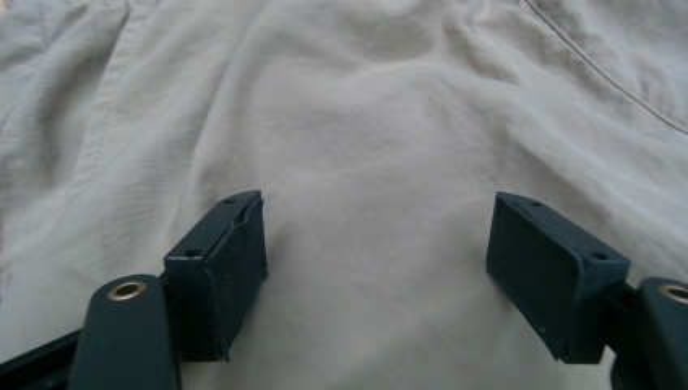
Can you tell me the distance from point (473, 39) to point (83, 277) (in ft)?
0.630

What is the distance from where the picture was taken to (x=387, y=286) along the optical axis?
113 mm

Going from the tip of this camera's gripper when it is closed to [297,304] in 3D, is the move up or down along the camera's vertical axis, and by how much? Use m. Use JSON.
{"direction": "down", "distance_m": 0.026}

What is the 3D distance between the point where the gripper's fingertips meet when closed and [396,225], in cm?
1.7

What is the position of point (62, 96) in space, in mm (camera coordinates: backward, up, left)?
(-164, 46, 132)

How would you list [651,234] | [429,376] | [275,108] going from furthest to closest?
[275,108] > [651,234] > [429,376]

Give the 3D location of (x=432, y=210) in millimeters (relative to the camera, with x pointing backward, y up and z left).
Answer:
(-130, -6, -33)

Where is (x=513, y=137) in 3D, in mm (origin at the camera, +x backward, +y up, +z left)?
(-150, 25, -72)

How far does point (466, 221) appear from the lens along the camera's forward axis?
0.128m

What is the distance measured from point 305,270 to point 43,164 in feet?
0.424

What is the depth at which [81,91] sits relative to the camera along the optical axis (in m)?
0.167

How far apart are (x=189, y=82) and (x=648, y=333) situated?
18.0cm

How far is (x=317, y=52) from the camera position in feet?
0.561

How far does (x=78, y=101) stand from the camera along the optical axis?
0.546ft

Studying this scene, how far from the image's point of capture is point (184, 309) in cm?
6.8

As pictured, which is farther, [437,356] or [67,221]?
[67,221]

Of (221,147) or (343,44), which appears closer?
(221,147)

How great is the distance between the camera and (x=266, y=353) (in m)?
0.102

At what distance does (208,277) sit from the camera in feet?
0.221

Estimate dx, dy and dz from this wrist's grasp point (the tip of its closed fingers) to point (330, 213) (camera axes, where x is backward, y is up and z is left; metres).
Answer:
(-0.014, 0.001, 0.015)

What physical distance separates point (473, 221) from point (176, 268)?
0.100 metres

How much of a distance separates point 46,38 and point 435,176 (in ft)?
0.642

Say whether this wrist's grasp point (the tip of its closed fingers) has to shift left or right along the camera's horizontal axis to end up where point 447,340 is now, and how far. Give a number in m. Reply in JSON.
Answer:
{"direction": "right", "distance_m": 0.021}

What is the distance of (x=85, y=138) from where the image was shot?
0.153 m

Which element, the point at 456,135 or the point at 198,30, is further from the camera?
the point at 198,30

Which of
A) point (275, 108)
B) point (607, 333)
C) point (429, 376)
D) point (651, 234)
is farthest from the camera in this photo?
point (275, 108)

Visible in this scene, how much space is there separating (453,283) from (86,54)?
195mm
